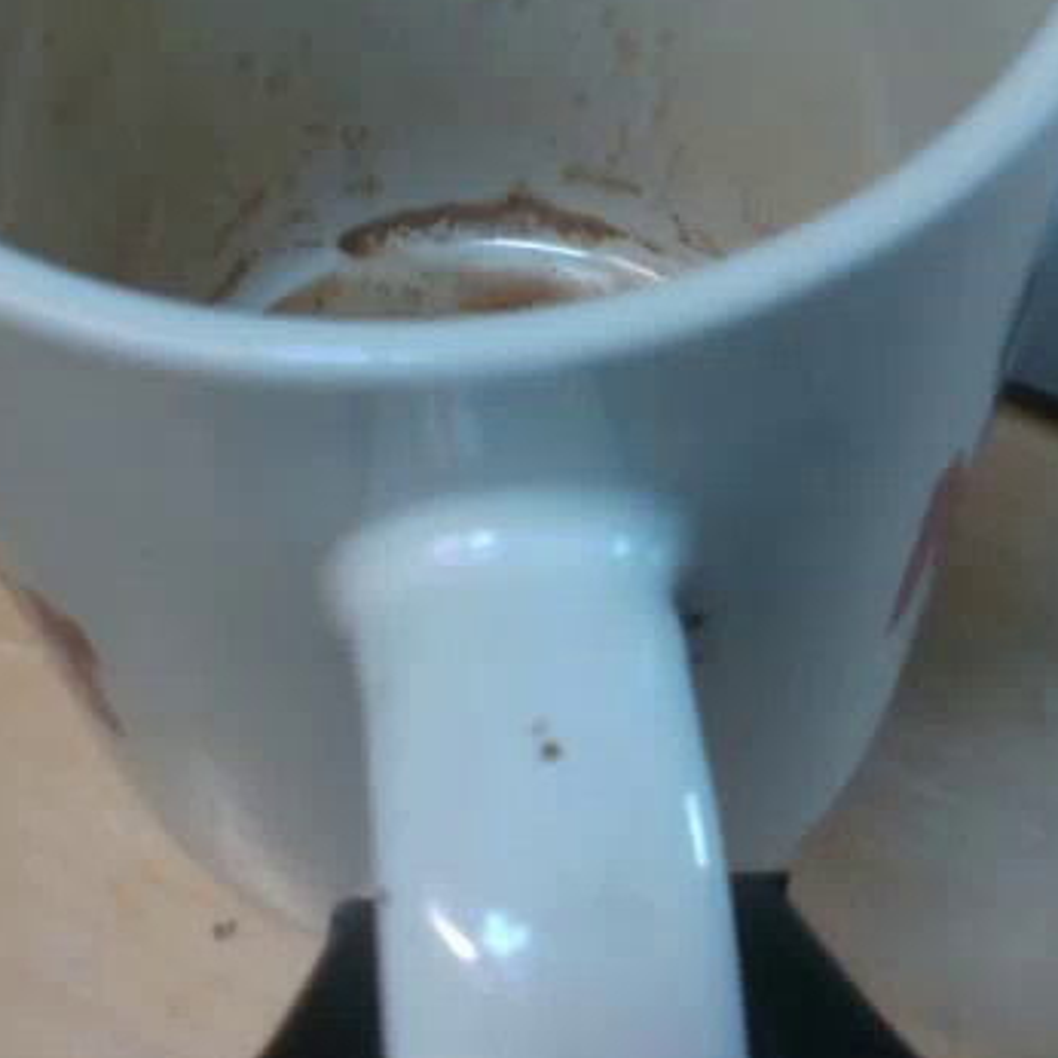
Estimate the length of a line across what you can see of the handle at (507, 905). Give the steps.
True span ≈ 1.6 cm
Endpoints: (381, 919), (725, 882)
Span in the image = sqrt((725 - 381)^2 + (919 - 882)^2) = 346 px
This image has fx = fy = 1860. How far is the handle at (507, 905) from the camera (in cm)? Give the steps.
Depth = focal length * true span / span in the image = 1860 * 1.6 / 346 = 8.6 cm
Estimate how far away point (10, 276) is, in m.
0.085
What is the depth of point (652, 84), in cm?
15.9
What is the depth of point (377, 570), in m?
0.093
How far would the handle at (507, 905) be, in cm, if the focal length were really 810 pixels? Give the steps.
Depth = focal length * true span / span in the image = 810 * 1.6 / 346 = 3.7 cm
